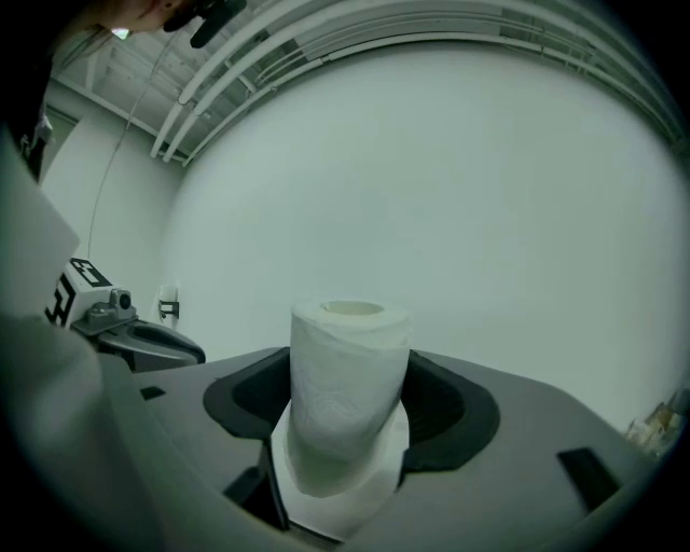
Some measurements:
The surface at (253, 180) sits 21.5 inches from the camera.
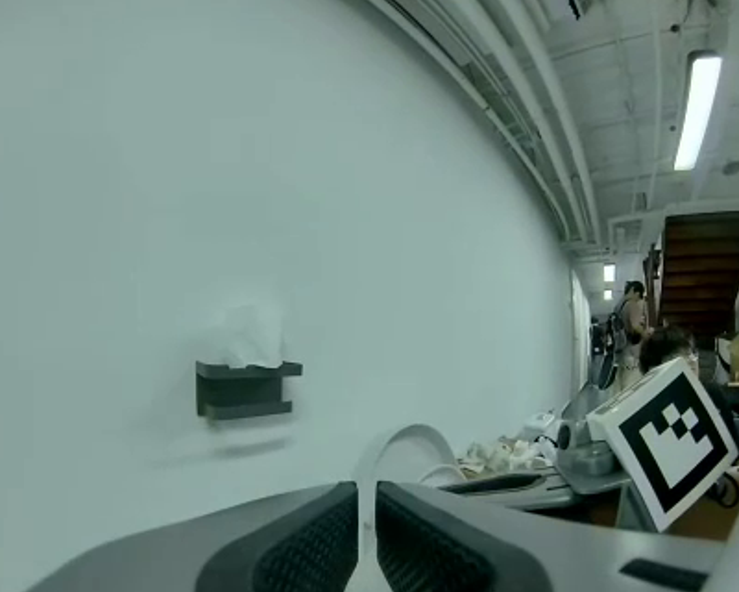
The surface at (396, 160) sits 36.6 inches from the camera.
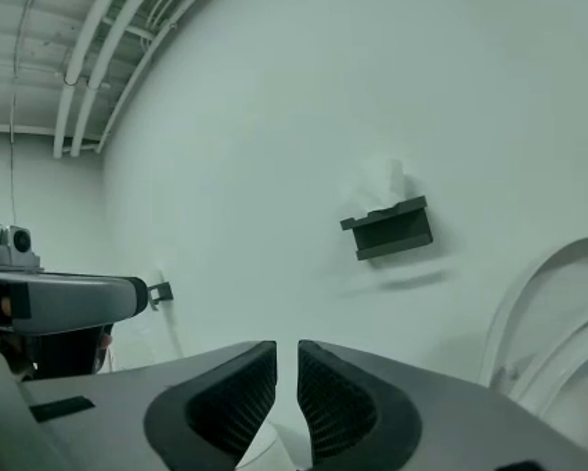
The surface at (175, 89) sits 34.5 inches from the camera.
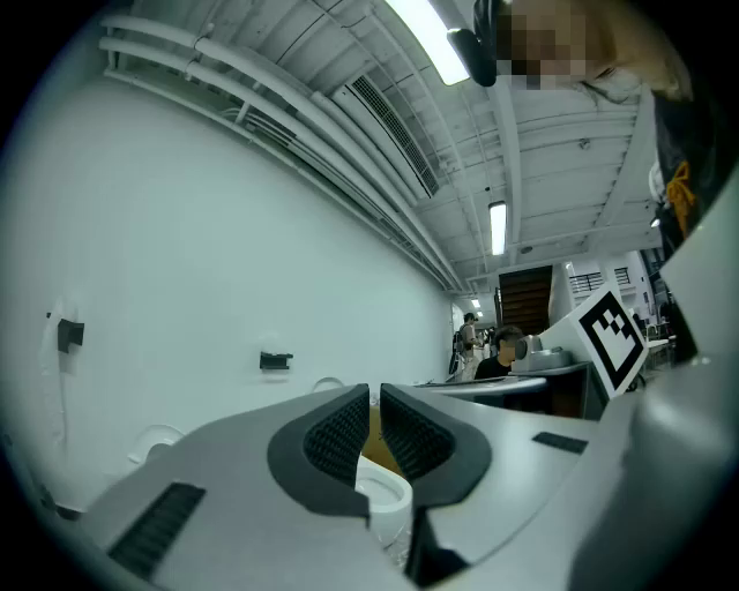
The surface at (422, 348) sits 108.0 inches from the camera.
